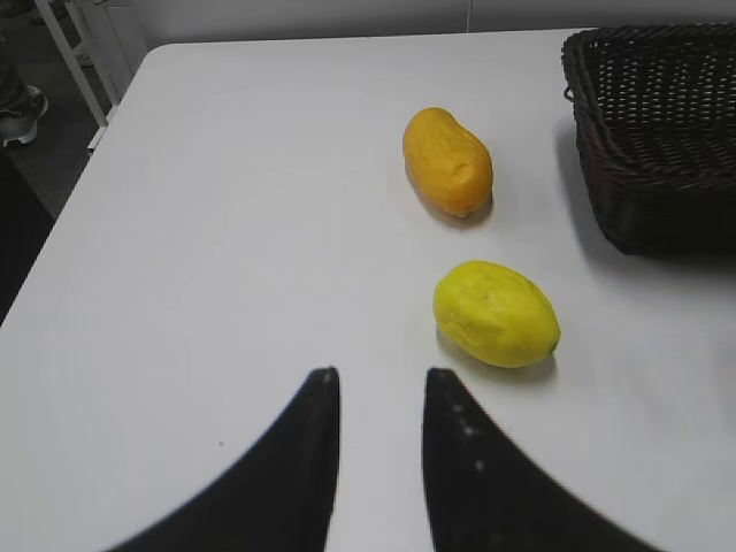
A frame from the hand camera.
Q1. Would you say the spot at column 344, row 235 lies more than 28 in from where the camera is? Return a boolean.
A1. false

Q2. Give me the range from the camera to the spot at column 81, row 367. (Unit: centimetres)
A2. The spot at column 81, row 367 appears at a camera distance of 38.3 cm.

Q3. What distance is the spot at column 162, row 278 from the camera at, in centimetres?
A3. In camera coordinates, the spot at column 162, row 278 has a depth of 42.6 cm.

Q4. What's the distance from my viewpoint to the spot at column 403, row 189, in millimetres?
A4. The spot at column 403, row 189 sits 472 mm from the camera.

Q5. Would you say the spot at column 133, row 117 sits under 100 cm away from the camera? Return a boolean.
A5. true

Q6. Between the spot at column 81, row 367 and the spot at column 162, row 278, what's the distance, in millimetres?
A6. The spot at column 81, row 367 and the spot at column 162, row 278 are 82 mm apart.

